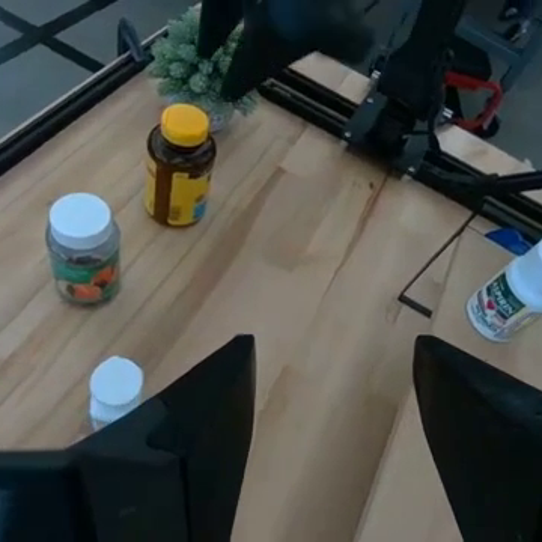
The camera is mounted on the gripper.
The amber yellow-capped bottle at (179, 137) length? Tell me briefly.
About 139 mm, I think.
When you look at this picture and think about how far things are from the camera, which would you say is nearer, the white-capped bottle at (527, 291) or the amber yellow-capped bottle at (179, 137)? Answer in a sentence.
The white-capped bottle is closer.
I'm about to grab the amber yellow-capped bottle at (179, 137). How wide is it? Tell me briefly.
The amber yellow-capped bottle at (179, 137): about 67 mm.
